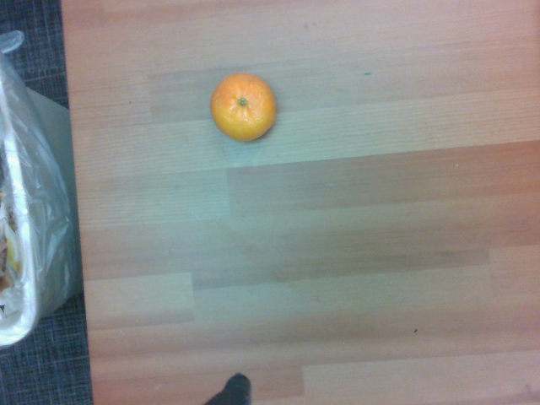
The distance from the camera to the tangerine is 39.1 cm.
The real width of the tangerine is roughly 5.1 cm.
